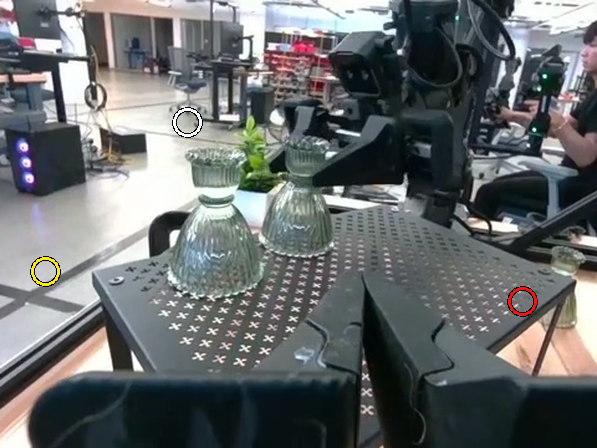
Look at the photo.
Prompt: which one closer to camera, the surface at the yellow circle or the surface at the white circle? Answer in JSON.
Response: {"result": "surface at the yellow circle"}

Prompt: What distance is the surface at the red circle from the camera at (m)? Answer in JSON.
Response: {"result_m": 0.3}

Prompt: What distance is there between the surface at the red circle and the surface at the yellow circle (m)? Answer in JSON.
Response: {"result_m": 2.7}

